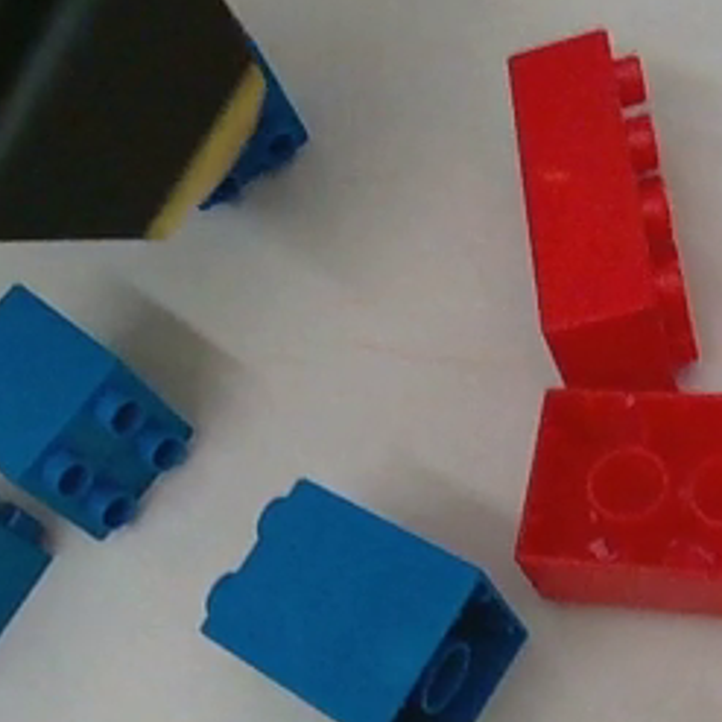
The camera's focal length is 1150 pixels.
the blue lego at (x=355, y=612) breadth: 1.2 inches
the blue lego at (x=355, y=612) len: 1.9 inches
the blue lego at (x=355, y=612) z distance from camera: 7.2 inches
